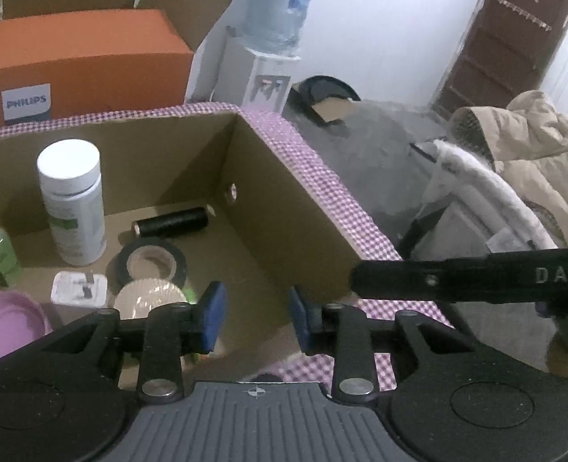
Out of the black cylinder near (171, 222) and the beige disc near (148, 298), the one further from the camera is the black cylinder.
The segment joining the white bottle near (73, 204) and the beige jacket near (524, 151) has a length of 31.8 inches.
The black cylinder near (171, 222) lies at a distance from the brown door near (506, 31) of about 115.6 inches.
Between the purple lid near (8, 327) and the brown door near (506, 31), the object deeper in the scene is the brown door.
The image puts the black tape roll near (151, 262) at a depth of 11.2 inches.
The depth of the spot at pixel (218, 210) is 14.2 inches.
The distance of the open cardboard box near (293, 204) from the black tape roll near (151, 262) is about 5.4 inches.
